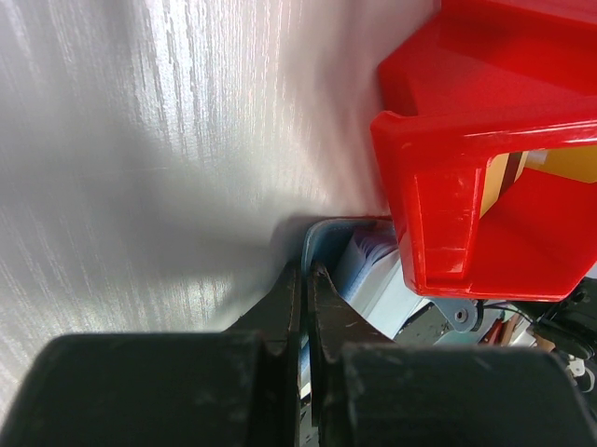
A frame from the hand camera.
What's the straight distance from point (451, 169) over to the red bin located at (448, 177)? around 0.4cm
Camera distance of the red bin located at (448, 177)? around 9.7cm
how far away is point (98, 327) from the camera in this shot around 10.0cm
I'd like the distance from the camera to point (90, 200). around 7.9cm
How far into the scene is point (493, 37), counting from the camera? around 10.7cm
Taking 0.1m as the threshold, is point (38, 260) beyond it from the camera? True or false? false
